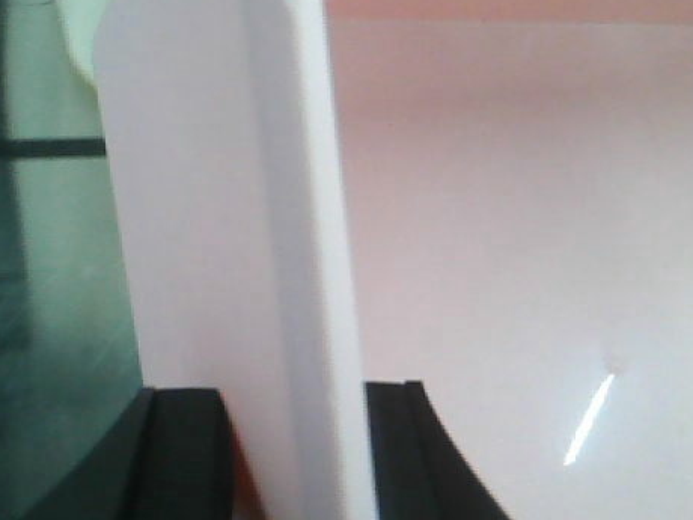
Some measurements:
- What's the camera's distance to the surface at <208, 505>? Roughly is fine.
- ~8 cm
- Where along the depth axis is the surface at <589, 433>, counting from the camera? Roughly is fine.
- ~22 cm
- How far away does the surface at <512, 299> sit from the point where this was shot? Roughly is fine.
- ~21 cm
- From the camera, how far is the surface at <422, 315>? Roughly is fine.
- ~20 cm
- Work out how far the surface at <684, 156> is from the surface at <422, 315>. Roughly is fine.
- ~11 cm
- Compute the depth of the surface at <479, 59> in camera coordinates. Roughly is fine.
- ~21 cm
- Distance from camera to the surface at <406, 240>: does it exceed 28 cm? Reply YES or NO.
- NO
